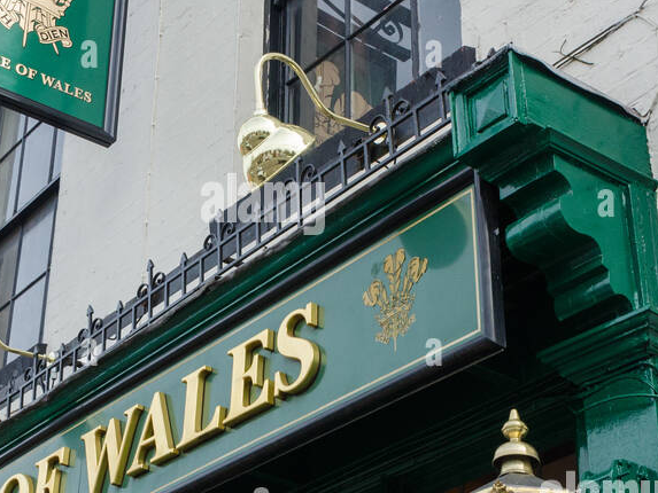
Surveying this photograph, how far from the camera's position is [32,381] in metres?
7.55

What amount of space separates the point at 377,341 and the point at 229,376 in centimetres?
97

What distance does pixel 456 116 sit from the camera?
17.0 feet

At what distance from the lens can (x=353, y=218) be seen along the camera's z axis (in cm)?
573

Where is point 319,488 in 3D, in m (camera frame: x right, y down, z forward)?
(-0.04, 1.12, 6.44)

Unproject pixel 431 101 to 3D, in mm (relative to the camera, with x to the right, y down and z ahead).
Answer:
(398, -567, 5472)

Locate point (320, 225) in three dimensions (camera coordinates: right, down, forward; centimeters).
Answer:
(-3, -9, 583)

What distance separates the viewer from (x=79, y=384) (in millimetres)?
7191

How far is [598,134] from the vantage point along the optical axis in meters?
5.21

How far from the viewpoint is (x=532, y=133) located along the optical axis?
496 centimetres

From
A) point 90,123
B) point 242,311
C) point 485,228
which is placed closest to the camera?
point 485,228

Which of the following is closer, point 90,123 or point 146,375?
point 146,375

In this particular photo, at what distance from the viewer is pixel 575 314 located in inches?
203

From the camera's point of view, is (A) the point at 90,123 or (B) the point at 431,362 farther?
(A) the point at 90,123

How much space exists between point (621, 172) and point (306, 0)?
11.7 ft

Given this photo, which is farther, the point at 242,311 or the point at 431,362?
the point at 242,311

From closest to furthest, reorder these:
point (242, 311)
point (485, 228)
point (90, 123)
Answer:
1. point (485, 228)
2. point (242, 311)
3. point (90, 123)

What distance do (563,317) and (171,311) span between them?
85.0 inches

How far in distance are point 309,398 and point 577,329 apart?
1108 millimetres

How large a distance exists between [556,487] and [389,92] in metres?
3.36

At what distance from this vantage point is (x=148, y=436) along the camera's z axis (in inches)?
254

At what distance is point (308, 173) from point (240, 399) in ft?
3.39

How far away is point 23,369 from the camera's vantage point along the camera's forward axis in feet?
27.2
